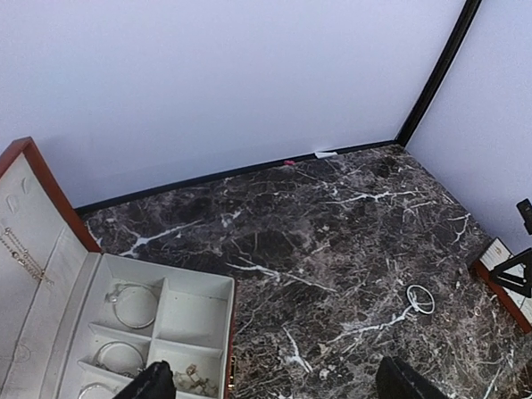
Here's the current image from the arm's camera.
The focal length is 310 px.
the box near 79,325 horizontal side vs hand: left
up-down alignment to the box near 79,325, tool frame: 0.131 m down
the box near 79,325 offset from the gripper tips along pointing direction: 0.137 m
